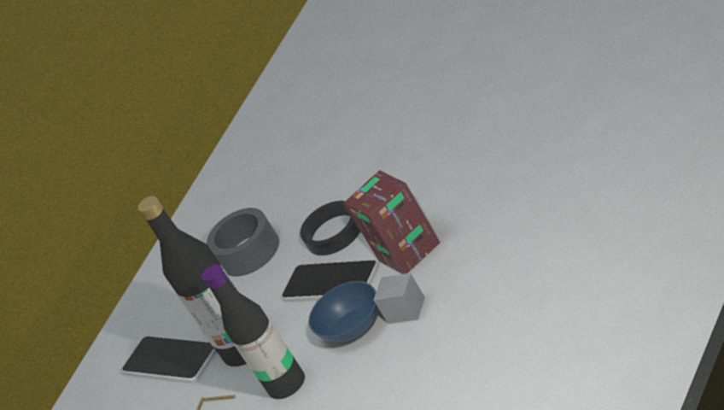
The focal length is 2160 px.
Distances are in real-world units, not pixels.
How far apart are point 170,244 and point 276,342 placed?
0.667 feet

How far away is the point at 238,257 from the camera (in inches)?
129.89

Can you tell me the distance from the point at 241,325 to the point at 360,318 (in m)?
0.212

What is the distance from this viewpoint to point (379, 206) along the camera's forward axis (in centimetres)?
308.4

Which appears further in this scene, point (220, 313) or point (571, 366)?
point (220, 313)

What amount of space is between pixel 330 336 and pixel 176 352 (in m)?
0.298

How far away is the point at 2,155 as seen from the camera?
5314mm

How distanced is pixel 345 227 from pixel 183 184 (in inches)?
65.07

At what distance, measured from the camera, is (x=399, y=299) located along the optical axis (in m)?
3.041

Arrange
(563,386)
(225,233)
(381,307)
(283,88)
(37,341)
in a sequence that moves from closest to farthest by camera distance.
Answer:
(563,386) < (381,307) < (225,233) < (283,88) < (37,341)

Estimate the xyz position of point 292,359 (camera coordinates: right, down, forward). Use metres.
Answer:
(-0.098, 0.218, 3.055)

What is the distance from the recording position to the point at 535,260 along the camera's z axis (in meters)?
3.046

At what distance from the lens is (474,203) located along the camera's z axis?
3.202 m

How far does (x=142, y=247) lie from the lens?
4.753 metres

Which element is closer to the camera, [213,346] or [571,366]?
[571,366]

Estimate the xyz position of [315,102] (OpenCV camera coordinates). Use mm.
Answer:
(-77, -169, 3589)

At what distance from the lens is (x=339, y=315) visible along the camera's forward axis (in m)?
3.138
